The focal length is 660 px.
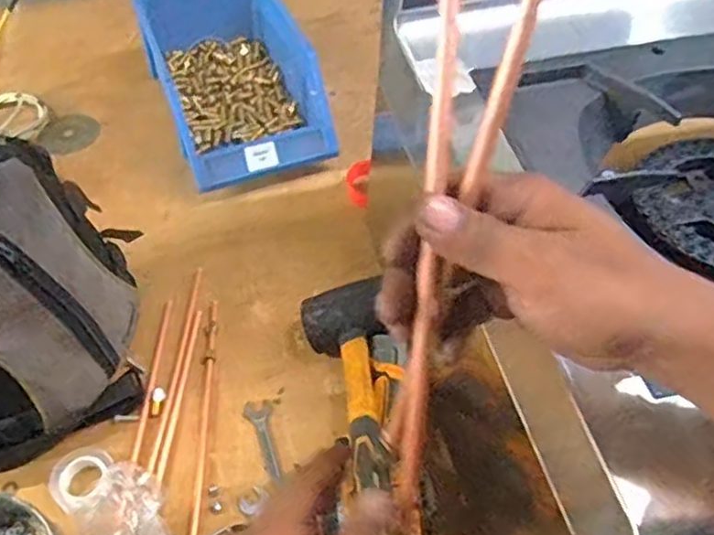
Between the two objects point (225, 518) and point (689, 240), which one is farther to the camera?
point (225, 518)

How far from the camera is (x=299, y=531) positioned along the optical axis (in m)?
0.332

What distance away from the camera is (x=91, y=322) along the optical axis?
621 millimetres

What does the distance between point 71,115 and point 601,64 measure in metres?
0.740

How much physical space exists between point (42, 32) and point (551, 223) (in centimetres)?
108.4

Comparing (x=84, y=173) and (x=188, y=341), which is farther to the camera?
(x=84, y=173)

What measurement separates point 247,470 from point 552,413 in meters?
0.355

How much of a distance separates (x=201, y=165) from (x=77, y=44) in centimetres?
42.6

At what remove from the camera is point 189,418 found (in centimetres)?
66.1

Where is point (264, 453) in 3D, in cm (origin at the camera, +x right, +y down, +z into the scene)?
(-9.3, 18.5, 64.2)

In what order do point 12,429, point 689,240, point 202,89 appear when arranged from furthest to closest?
point 202,89 > point 12,429 > point 689,240

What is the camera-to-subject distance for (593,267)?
266 mm

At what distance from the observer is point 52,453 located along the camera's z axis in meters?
0.625

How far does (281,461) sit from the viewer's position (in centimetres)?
63.8

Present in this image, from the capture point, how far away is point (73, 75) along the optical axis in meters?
1.023

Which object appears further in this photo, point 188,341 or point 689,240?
point 188,341

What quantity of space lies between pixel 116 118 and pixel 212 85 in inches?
5.87

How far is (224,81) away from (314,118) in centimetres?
18.0

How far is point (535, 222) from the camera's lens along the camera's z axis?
0.278 meters

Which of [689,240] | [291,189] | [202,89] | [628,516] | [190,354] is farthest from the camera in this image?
[202,89]

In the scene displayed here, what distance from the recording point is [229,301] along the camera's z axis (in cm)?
75.7

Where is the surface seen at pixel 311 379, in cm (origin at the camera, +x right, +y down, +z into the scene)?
(-4.9, 12.0, 70.1)

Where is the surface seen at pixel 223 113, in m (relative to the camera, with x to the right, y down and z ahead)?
(-0.192, -0.220, 0.954)
